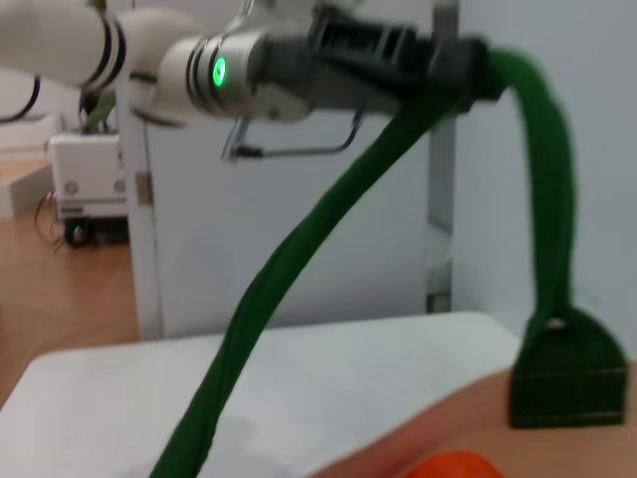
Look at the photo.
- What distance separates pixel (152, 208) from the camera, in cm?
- 77.5 centimetres
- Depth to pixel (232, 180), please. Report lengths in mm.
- 787 millimetres
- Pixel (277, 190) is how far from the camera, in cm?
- 80.4 centimetres
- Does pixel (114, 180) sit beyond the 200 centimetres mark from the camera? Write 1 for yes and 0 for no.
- 1
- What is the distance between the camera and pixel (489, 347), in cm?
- 76.4 centimetres
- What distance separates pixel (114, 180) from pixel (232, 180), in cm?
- 301.3 centimetres
